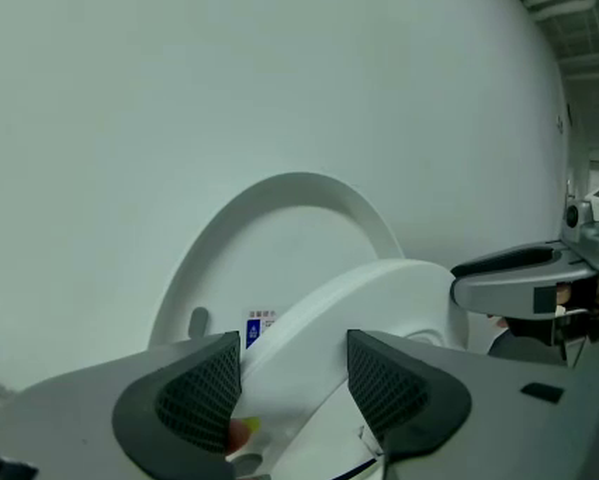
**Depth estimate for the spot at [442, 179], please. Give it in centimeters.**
Close to 43.3 cm.

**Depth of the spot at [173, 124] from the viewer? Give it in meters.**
Looks like 0.250 m.

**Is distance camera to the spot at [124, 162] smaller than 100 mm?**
No

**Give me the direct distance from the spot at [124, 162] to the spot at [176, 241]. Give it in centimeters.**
Roughly 13.9 cm in a straight line.

